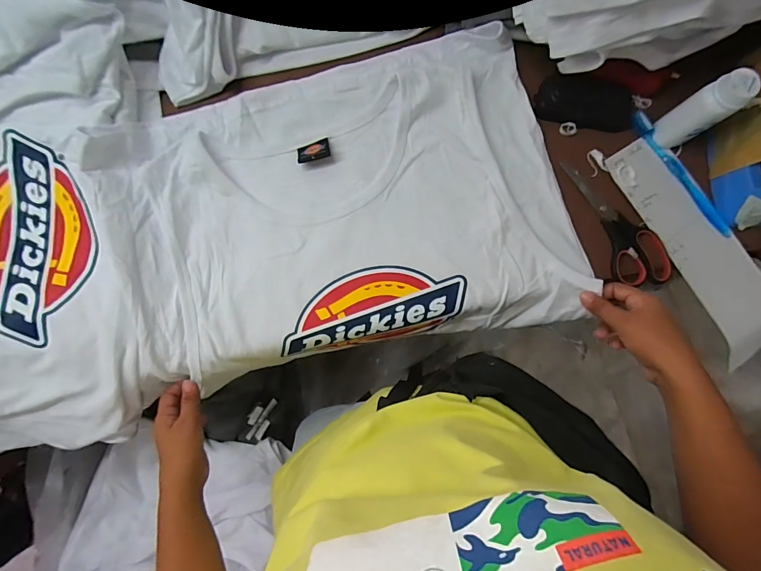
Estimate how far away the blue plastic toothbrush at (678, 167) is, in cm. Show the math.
Opposite edges: (633, 113), (727, 237)
Actual span parallel to the image plane ~ 18.4 cm
Span in pixels = sqrt((727 - 633)**2 + (237 - 113)**2) = 156 px
Focal length ~ 380 px
Depth = focal length * actual span / span in pixels = 380 * 18.4 / 156 = 44.8 cm
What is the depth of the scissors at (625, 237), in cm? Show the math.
Opposite edges: (560, 162), (667, 281)
Actual span parallel to the image plane ~ 18.9 cm
Span in pixels = sqrt((667 - 560)**2 + (281 - 162)**2) = 160 px
Depth = focal length * actual span / span in pixels = 380 * 18.9 / 160 = 44.9 cm
